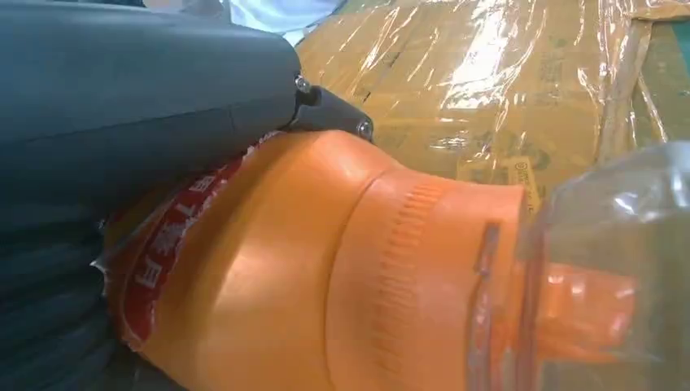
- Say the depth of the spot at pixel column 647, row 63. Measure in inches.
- 8.2 inches.
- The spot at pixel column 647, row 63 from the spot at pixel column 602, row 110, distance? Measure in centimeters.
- 5.2 centimeters.
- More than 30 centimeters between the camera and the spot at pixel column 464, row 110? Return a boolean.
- False
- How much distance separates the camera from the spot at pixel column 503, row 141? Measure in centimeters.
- 20.0 centimeters.
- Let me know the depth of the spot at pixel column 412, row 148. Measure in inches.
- 8.6 inches.
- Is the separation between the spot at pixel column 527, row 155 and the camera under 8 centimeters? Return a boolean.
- False
